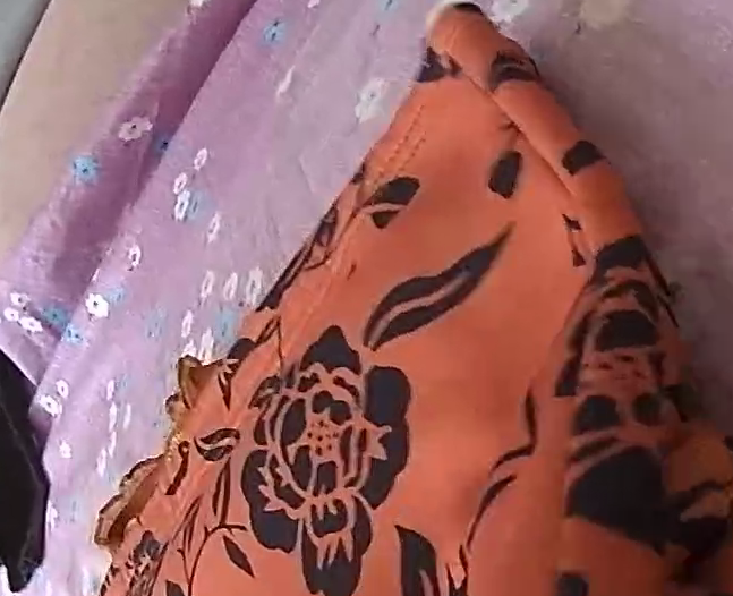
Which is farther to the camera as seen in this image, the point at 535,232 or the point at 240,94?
the point at 240,94

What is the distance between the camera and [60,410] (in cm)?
69.0

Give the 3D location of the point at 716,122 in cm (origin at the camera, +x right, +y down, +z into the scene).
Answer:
(7.4, -4.1, 13.6)

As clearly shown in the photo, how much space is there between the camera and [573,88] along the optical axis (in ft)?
0.595

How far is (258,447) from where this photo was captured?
0.224 m

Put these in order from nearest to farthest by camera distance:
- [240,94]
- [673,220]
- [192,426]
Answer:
[673,220] → [192,426] → [240,94]

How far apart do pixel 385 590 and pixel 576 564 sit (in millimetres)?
94

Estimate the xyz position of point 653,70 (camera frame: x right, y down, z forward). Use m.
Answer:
(0.068, -0.059, 0.157)

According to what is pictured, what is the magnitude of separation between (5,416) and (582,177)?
820 mm

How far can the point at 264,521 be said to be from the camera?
21.0 centimetres

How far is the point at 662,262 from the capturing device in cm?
13.9

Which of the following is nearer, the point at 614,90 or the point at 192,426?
the point at 614,90

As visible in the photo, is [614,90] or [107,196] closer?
[614,90]

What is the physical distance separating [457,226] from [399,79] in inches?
4.44

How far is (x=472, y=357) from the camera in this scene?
15.8cm

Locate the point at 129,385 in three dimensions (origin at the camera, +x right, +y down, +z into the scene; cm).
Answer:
(-17.9, 6.0, 50.2)

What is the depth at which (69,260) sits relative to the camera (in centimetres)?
60.2

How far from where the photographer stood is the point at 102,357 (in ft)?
1.926

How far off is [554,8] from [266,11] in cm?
30.5

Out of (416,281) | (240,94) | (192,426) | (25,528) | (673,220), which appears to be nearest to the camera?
(673,220)

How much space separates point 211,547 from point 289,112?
0.763ft

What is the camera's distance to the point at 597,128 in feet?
0.555

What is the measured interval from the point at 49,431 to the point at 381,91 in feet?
2.021
